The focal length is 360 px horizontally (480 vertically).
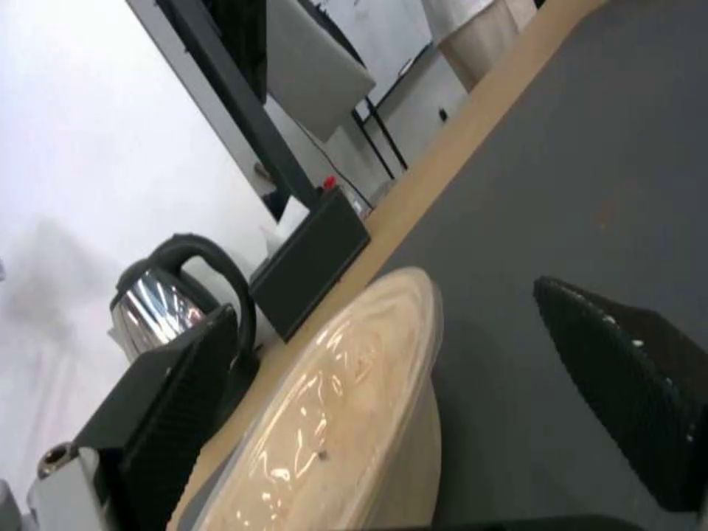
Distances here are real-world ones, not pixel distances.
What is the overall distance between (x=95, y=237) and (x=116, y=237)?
0.117ft

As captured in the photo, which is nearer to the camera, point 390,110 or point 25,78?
point 25,78

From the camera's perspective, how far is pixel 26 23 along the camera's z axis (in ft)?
1.997

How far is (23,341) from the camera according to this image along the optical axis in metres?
0.678

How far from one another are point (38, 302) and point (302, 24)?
1.315 m

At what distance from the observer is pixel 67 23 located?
62.1 centimetres

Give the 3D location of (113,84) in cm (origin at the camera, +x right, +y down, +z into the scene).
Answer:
(-43.5, -25.1, 64.8)

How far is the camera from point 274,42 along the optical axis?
5.508 feet

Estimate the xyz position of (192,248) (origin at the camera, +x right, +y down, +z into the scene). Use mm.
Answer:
(-285, -26, 637)

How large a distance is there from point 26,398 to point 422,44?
2.657 meters

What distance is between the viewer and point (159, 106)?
0.668 metres

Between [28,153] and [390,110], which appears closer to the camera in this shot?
[28,153]

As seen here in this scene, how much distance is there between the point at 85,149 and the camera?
652mm

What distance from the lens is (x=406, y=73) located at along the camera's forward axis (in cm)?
266.5

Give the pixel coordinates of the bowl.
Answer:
(347, 413)

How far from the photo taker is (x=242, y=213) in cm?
72.5

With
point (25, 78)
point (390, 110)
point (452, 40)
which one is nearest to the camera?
point (25, 78)

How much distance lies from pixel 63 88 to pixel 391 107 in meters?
2.329
